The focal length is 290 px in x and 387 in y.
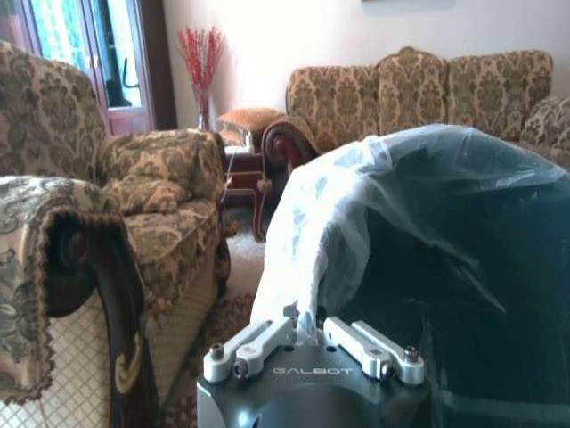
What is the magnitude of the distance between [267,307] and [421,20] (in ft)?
9.473

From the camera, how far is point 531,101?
218.5 centimetres

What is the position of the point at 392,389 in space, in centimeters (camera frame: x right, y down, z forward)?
(4.0, 4.9, 10.8)

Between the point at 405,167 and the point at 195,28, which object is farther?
the point at 195,28

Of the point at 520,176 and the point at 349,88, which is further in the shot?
the point at 349,88

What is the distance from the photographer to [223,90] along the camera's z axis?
274.7 centimetres

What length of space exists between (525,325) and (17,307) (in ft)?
2.381

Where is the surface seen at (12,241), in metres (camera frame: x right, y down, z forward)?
(-0.483, 0.033, 0.498)

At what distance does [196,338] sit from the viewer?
130.8 centimetres

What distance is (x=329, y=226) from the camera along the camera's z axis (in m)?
0.173

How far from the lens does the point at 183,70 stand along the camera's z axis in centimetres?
272.9

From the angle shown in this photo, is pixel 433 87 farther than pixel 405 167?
Yes

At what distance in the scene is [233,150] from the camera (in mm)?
2063

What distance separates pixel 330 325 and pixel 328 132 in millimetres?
2316

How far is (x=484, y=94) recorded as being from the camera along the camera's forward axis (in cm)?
221.9

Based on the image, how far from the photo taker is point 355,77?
2349 millimetres

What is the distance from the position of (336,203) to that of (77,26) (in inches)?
121.00

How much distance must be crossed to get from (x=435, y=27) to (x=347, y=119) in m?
1.018

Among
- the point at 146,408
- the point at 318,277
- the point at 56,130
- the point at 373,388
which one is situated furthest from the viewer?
the point at 56,130

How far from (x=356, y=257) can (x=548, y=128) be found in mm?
2569

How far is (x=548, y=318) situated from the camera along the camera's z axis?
0.215 m

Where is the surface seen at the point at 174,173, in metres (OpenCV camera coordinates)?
(-0.523, -0.147, 1.313)

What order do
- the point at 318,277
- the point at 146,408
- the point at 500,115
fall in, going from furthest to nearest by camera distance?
the point at 500,115 > the point at 146,408 > the point at 318,277
